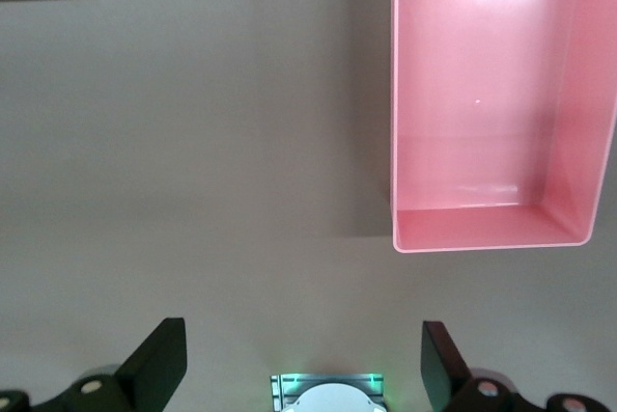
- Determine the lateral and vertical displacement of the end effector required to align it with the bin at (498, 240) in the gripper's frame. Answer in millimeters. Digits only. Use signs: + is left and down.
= -215, 49
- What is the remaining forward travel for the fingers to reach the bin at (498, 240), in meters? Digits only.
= 0.323
